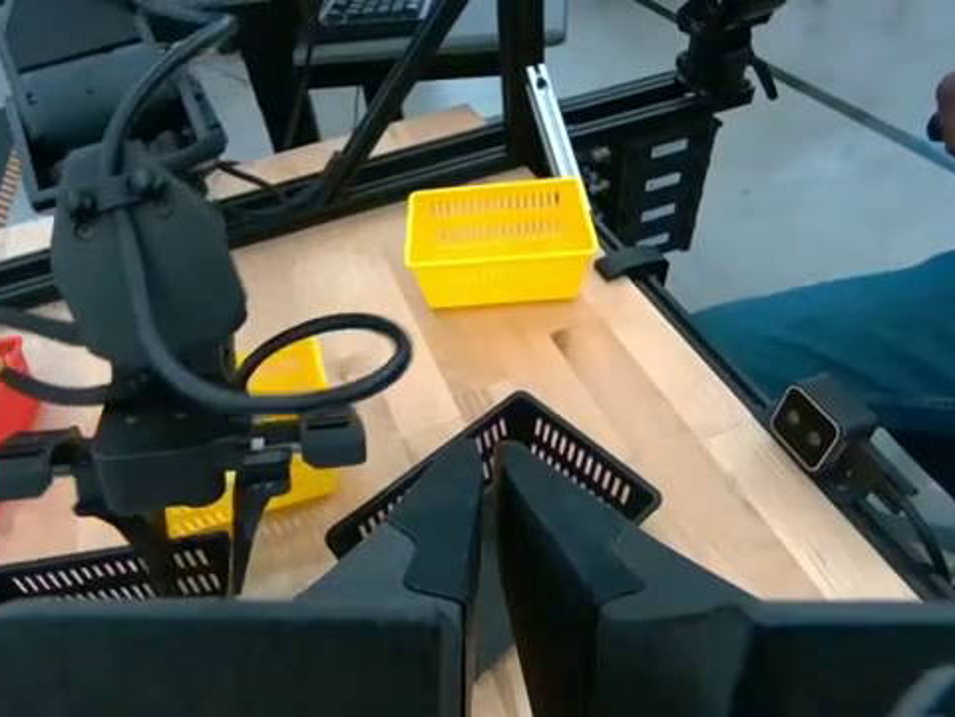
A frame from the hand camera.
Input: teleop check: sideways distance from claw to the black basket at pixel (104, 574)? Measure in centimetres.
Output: left by 19.8
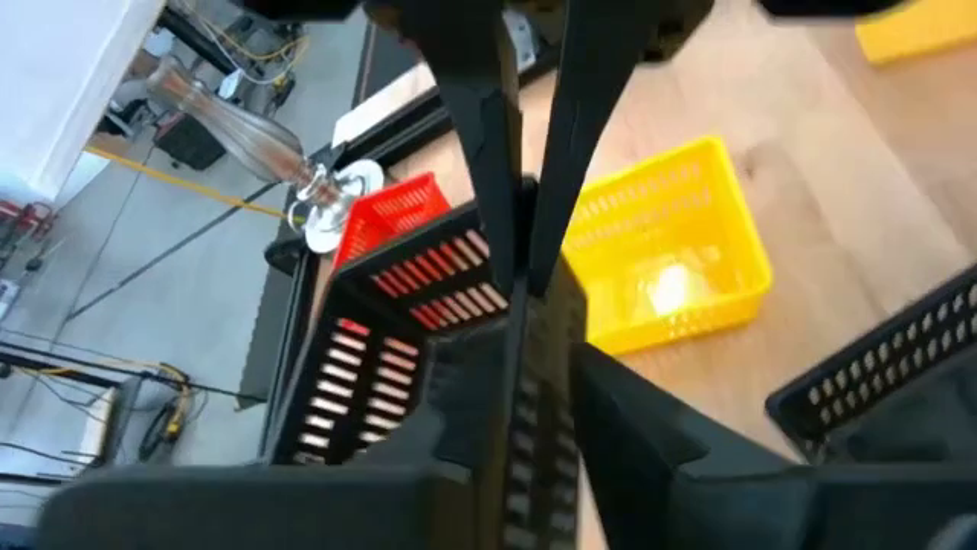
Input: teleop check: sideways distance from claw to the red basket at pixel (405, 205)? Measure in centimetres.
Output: left by 9.9
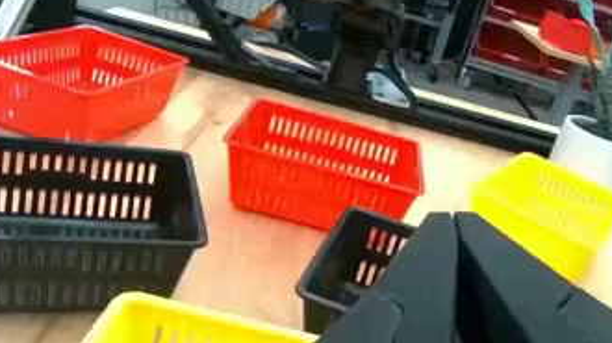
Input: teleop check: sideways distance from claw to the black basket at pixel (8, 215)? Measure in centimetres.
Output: left by 24.0
